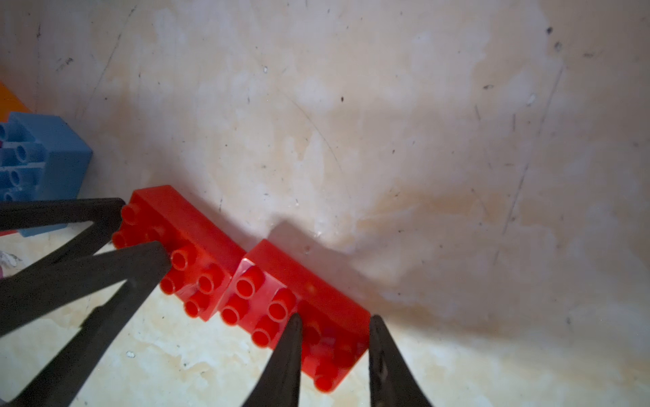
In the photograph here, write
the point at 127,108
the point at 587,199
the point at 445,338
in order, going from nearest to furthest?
1. the point at 587,199
2. the point at 445,338
3. the point at 127,108

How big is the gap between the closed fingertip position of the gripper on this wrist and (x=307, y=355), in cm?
1.8

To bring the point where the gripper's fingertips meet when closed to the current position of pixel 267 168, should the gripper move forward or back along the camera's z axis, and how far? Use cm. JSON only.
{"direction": "forward", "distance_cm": 1.8}

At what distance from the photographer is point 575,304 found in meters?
0.092

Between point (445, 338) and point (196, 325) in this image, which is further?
point (196, 325)

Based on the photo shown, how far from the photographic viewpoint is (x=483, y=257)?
0.318 ft

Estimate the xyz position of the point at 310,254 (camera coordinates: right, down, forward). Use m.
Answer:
(-0.008, 0.025, 0.115)

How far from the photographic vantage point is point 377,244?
0.348ft

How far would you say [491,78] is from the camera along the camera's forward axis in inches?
3.41

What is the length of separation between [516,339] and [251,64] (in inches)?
6.53

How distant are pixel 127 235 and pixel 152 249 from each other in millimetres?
26

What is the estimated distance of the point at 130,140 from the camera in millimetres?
132

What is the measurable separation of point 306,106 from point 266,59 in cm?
2.8

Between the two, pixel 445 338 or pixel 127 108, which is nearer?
pixel 445 338

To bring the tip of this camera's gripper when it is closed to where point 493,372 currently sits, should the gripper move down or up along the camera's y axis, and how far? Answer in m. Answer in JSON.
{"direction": "down", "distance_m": 0.023}

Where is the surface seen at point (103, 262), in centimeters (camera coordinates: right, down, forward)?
(-8.6, 2.2, 8.7)

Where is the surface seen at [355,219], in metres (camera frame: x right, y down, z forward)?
(0.014, 0.009, 0.107)

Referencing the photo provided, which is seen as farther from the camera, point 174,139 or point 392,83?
point 174,139

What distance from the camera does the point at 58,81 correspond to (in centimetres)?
13.7

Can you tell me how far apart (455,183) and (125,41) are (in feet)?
0.588

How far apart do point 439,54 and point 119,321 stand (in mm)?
167

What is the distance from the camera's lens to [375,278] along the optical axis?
0.359 ft

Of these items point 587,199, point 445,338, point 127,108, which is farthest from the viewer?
point 127,108

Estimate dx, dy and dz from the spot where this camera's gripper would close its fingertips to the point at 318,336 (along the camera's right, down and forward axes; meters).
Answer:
(-0.004, 0.004, 0.004)

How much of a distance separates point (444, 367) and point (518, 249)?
0.062 meters

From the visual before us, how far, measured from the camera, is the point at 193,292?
0.117m

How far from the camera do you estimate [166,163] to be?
0.128 meters
